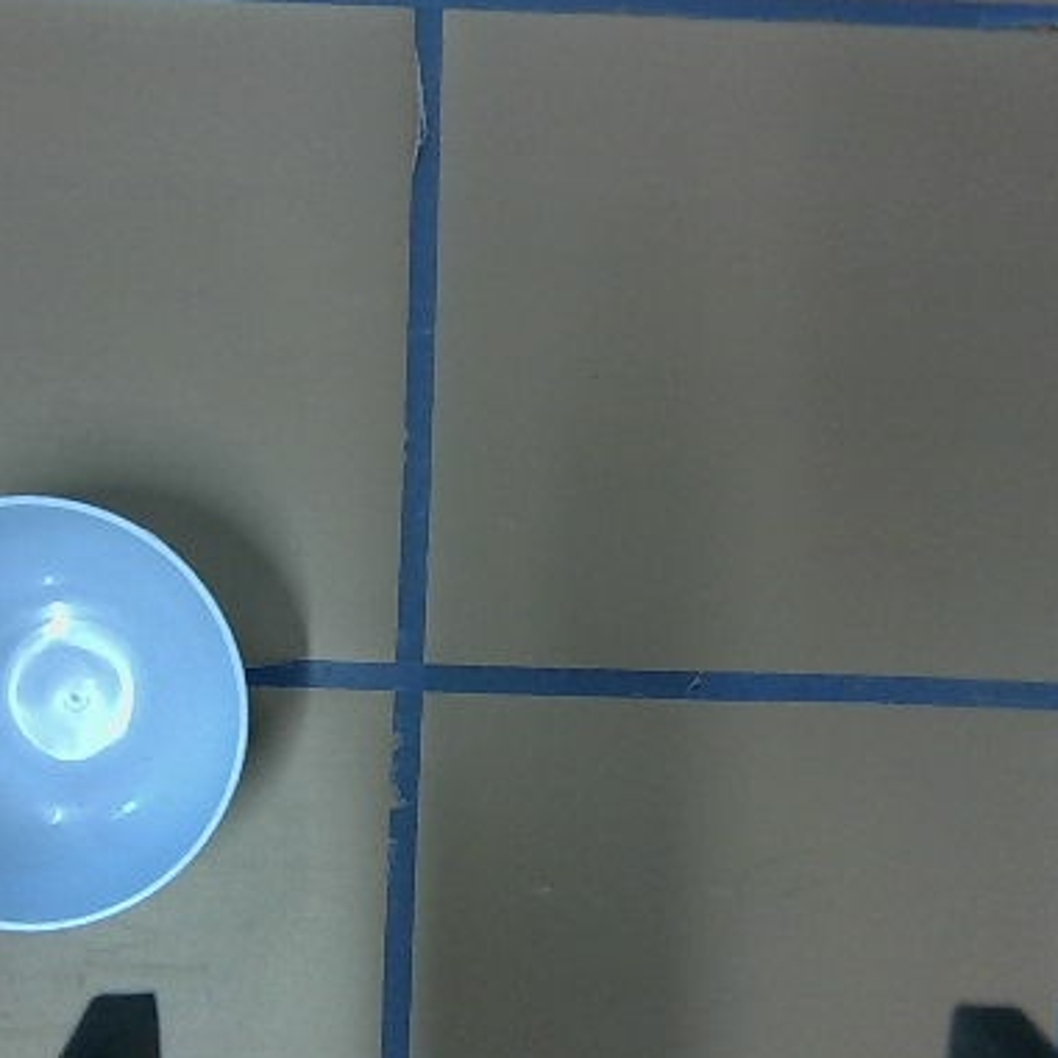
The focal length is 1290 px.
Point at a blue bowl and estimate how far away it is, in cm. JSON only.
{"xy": [29, 705], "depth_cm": 45.1}
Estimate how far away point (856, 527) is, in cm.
45.6
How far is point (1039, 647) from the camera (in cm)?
45.7
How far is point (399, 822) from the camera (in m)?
0.460
